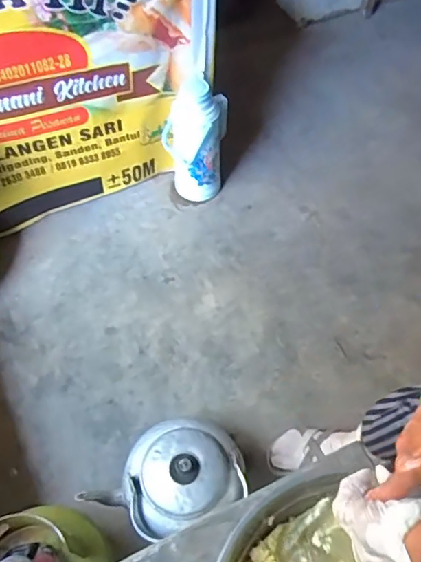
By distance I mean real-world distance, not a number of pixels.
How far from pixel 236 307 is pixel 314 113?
2.685 ft

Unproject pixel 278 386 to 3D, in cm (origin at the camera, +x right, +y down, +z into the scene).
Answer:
(16.2, 25.0, 117.1)

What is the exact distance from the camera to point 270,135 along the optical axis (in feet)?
5.360

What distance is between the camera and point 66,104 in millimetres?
1235

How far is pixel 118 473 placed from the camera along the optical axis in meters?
1.059

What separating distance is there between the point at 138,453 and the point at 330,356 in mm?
522

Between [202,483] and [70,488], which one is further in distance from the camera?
[70,488]

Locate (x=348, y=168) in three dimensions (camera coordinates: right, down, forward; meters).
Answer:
(0.438, -0.354, 1.563)

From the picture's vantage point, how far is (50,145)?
130.3 centimetres

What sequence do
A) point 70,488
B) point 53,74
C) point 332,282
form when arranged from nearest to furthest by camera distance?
point 70,488, point 53,74, point 332,282

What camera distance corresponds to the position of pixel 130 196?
4.934 feet

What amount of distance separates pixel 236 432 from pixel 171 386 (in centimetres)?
18.6

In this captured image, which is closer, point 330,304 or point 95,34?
point 95,34

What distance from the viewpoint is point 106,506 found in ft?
3.154

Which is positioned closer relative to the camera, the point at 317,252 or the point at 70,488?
the point at 70,488

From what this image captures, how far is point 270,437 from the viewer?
3.654 ft

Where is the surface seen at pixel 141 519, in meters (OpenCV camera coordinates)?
(-0.122, 0.426, 0.894)

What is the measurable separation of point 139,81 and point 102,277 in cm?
50.8

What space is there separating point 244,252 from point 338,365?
0.403 metres

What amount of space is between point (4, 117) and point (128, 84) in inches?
12.12

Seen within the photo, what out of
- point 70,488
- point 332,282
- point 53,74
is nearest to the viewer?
point 70,488

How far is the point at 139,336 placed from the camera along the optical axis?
4.066 ft

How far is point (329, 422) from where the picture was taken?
3.733ft
